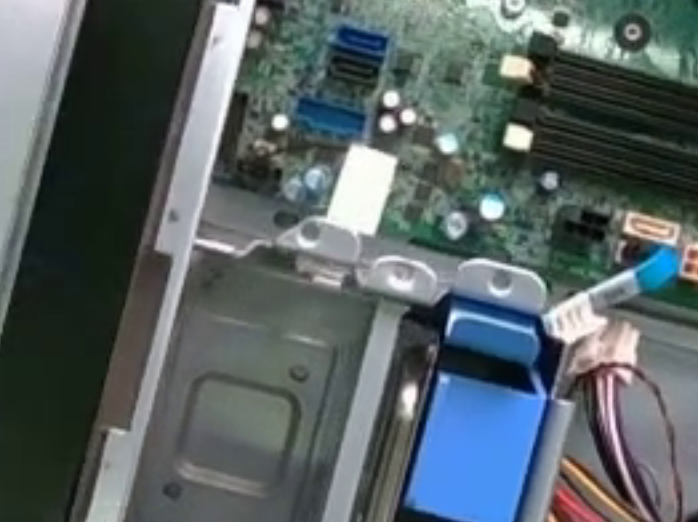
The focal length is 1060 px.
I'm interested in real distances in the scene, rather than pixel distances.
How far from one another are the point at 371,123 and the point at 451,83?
29mm

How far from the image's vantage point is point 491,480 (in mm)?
195

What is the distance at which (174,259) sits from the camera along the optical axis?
184mm

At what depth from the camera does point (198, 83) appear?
0.185 meters

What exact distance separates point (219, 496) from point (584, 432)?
122 mm

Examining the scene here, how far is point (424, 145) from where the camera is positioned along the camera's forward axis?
33.6 cm

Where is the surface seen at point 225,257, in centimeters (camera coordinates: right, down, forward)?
(-2.3, -0.1, 19.5)

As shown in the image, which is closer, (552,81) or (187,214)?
(187,214)

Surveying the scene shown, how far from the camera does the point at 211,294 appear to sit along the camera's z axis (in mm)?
349

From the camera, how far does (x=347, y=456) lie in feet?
0.648

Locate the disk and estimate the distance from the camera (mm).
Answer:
[472, 438], 195 mm

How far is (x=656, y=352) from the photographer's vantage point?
0.348 meters

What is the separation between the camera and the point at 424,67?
338mm

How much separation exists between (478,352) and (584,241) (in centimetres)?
14.9

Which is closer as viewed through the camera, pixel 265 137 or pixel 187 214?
pixel 187 214

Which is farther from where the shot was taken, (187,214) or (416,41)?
(416,41)

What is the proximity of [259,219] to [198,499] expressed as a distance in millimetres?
95

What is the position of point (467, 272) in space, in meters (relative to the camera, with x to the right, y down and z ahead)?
(0.022, 0.002, 0.193)
